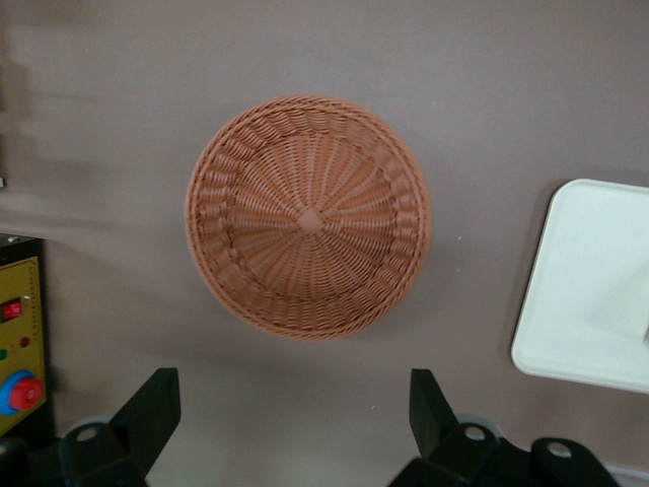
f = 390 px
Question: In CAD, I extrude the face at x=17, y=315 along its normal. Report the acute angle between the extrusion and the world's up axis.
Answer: approximately 90 deg

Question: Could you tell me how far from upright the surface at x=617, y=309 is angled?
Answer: approximately 89 deg

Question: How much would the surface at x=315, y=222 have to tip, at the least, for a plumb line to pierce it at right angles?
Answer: approximately 1 deg

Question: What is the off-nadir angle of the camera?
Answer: approximately 12 deg

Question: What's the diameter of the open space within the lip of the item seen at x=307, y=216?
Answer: approximately 11 inches

